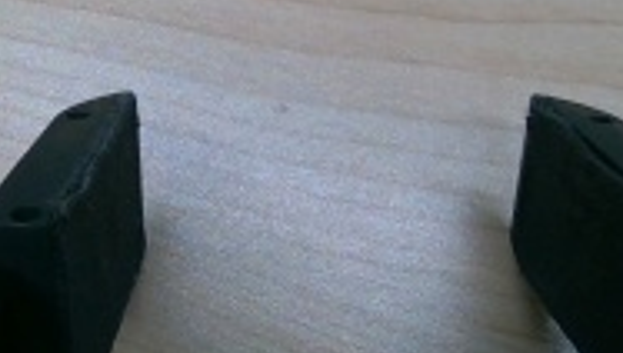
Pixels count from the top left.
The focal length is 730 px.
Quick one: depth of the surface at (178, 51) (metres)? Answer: ~0.121 m
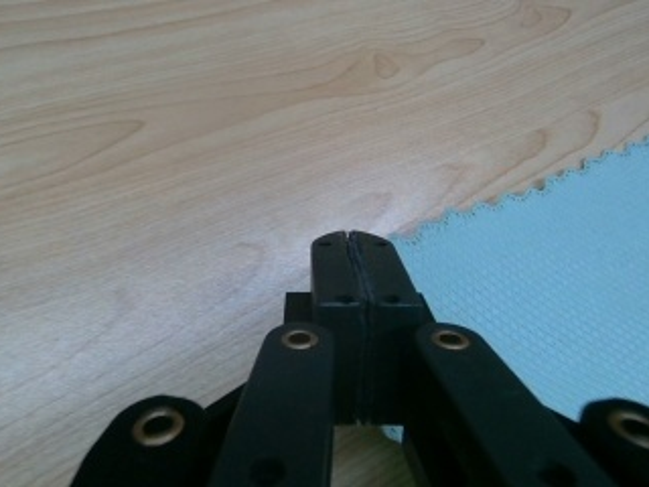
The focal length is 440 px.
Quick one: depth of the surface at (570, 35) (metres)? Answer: ~0.232 m
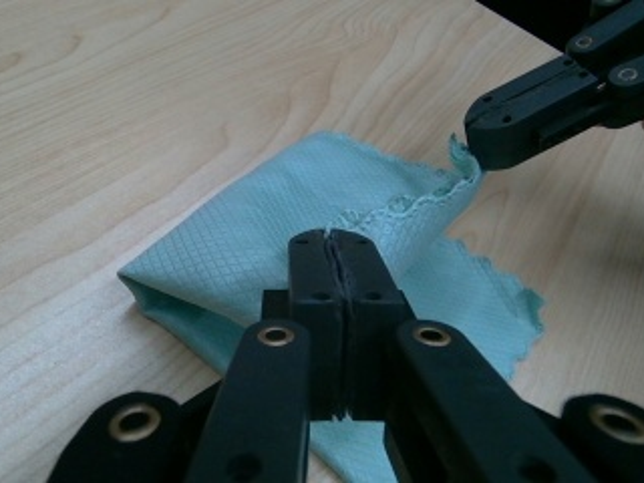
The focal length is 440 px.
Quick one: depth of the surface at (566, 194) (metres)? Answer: ~0.282 m
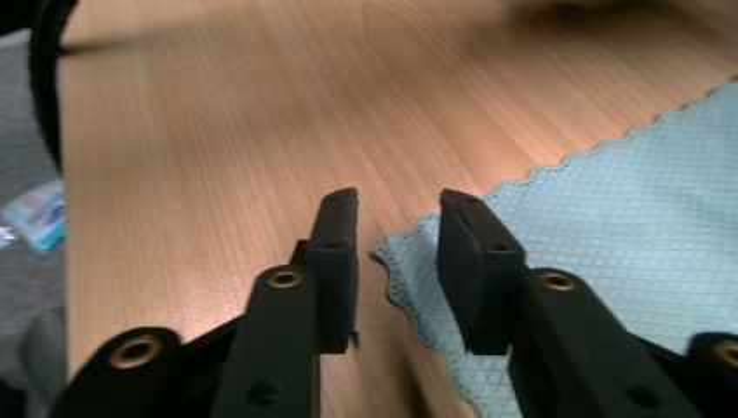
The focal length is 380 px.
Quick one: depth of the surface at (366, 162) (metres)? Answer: ~0.131 m
